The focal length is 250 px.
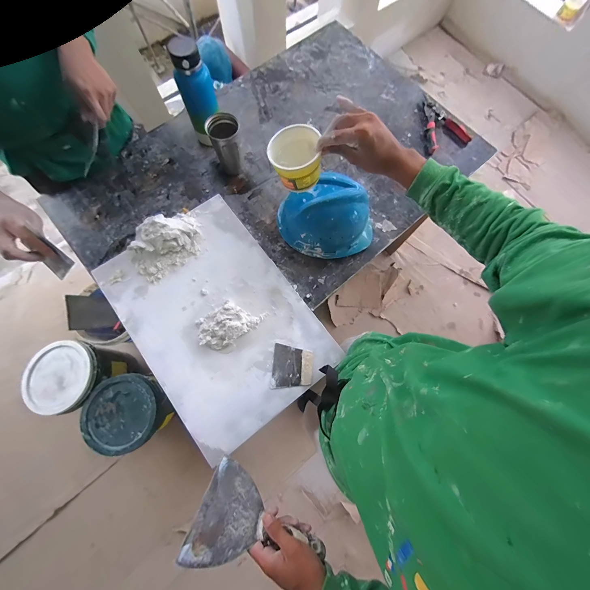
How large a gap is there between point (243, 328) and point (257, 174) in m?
0.48

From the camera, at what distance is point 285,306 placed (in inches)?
26.51

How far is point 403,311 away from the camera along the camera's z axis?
4.829 ft

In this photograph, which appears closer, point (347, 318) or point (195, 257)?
point (195, 257)

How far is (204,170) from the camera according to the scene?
0.79 metres

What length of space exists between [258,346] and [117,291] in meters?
0.40

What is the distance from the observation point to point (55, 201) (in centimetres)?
73.3

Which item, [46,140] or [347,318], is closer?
[46,140]

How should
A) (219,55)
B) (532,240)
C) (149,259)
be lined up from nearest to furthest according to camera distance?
(532,240), (149,259), (219,55)

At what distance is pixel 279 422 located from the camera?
134.1 cm

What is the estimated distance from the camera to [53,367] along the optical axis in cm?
105.4

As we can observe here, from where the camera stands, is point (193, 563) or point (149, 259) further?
point (149, 259)

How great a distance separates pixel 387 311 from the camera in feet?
4.78

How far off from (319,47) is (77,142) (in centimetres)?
86.9

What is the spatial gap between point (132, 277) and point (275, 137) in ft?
1.73

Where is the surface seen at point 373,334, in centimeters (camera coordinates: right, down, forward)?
(18.7, 9.6, 60.1)

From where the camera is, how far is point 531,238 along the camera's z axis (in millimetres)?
309

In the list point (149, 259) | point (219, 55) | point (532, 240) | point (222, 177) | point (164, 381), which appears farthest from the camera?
point (219, 55)

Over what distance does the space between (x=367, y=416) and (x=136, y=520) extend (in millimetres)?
1711

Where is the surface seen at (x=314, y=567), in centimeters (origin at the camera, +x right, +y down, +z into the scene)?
(2.7, 37.9, 34.9)

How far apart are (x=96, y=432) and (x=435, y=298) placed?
5.798ft

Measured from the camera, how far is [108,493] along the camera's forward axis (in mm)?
1283

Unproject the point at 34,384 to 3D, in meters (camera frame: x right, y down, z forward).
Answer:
(-1.069, 0.366, 1.026)
